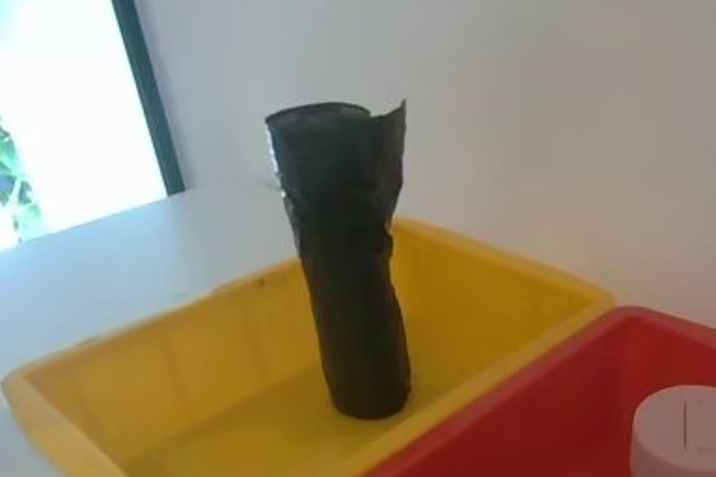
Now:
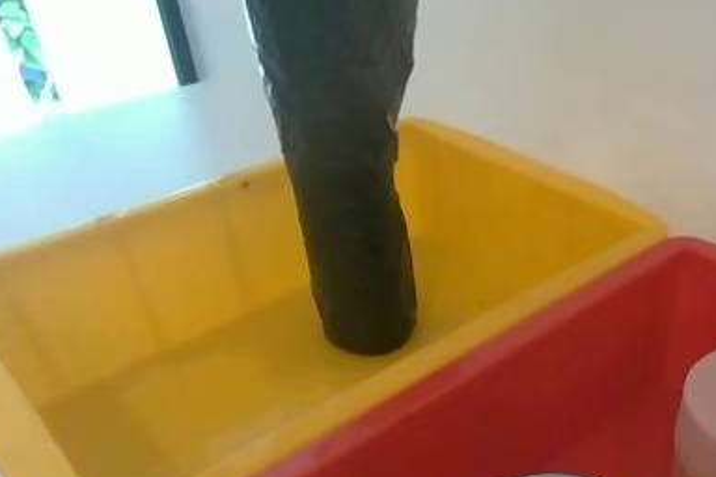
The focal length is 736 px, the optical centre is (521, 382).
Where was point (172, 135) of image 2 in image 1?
[173, 239]
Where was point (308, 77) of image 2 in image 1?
[324, 200]
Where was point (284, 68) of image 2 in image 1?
[304, 193]
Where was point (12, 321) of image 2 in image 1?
[73, 408]
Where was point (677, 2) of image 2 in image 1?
[608, 120]
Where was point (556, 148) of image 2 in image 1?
[517, 236]
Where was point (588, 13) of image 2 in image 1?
[537, 129]
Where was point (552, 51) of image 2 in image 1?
[509, 158]
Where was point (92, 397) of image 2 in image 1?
[136, 470]
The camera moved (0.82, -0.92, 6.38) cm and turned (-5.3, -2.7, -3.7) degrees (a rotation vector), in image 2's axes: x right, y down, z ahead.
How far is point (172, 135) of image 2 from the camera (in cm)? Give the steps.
Match in image 1: (173, 239)
Lens distortion: small
With the camera's turn undone = (173, 239) rotated by (5.3, 2.7, 3.7) degrees = (219, 149)
Shift in x = 219 - 172 = 47 px
Pixels from centre = 219 - 521 = -302 px
Depth = (focal length · move right - pixels from centre · move ahead) / shift = (736 · 0.82 - (-302) · 6.38) / 47 = (603.52 - (-1926.76)) / 47 = 2530.28 / 47 = 53.8 cm
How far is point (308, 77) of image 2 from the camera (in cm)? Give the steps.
Match in image 1: (324, 200)
Lens distortion: small
With the camera's turn undone = (324, 200) rotated by (5.3, 2.7, 3.7) degrees = (370, 117)
Shift in x = 370 - 308 = 62 px
Pixels from centre = 370 - 521 = -151 px
Depth = (focal length · move right - pixels from centre · move ahead) / shift = (736 · 0.82 - (-151) · 6.38) / 62 = (603.52 - (-963.38)) / 62 = 1566.9 / 62 = 25.3 cm
